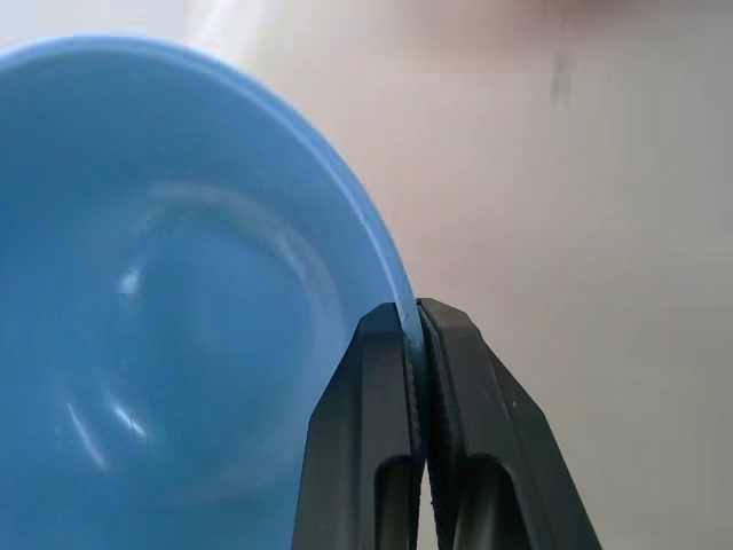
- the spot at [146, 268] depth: 5.2 inches
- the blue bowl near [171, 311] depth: 5.2 inches
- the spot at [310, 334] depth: 4.9 inches
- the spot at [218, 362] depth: 5.2 inches
